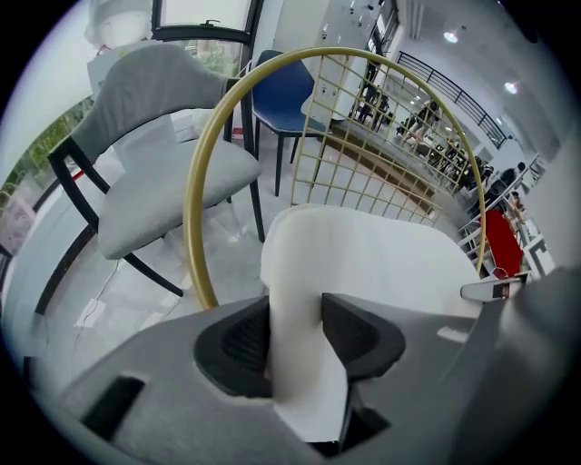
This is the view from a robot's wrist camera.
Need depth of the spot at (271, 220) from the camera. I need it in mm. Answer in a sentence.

The spot at (271, 220) sits 771 mm from the camera.

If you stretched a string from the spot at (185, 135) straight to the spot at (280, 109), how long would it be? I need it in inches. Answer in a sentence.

The vector from the spot at (185, 135) to the spot at (280, 109) has a length of 27.6 in.

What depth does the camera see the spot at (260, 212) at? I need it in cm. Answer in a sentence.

The spot at (260, 212) has a depth from the camera of 54.6 cm.

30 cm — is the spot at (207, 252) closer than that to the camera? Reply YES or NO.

NO.

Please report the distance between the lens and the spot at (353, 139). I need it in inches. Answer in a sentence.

From the lens, the spot at (353, 139) is about 63.7 in away.

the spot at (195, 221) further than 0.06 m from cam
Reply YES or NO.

YES.

